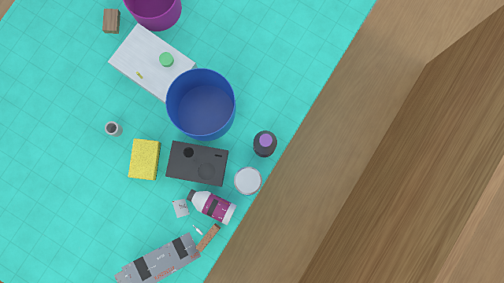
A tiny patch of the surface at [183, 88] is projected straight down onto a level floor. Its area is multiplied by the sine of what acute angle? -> 3°
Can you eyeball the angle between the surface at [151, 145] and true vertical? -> 90°
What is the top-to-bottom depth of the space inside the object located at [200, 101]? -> 133 mm
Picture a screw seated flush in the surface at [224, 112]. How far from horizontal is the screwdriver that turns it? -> 90°
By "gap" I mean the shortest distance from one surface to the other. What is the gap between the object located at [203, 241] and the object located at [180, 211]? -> 66 mm
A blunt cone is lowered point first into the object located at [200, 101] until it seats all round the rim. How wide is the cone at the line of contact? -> 159 mm
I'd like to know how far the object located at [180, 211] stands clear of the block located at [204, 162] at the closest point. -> 46 mm
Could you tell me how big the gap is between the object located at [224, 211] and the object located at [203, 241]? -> 10 mm
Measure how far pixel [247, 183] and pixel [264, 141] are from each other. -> 106 mm
